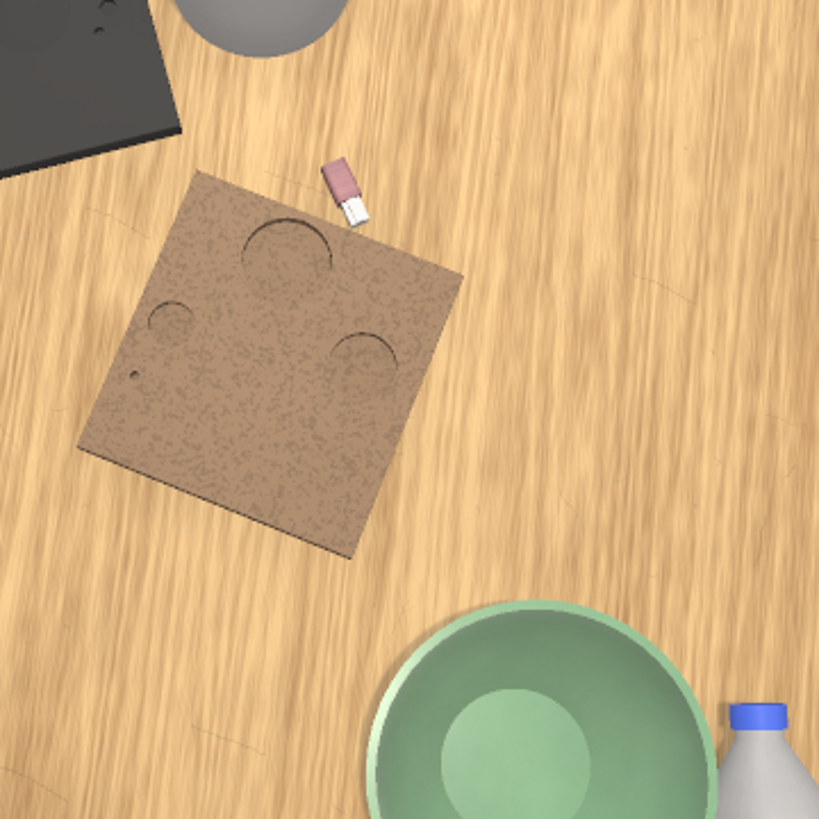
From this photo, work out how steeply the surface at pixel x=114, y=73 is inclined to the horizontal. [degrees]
0
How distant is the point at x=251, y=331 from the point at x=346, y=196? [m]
0.10
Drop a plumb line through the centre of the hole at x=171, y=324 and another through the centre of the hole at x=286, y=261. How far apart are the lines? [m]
0.08
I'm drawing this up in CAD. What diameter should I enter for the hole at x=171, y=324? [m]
0.03
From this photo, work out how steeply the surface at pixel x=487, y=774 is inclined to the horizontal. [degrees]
0
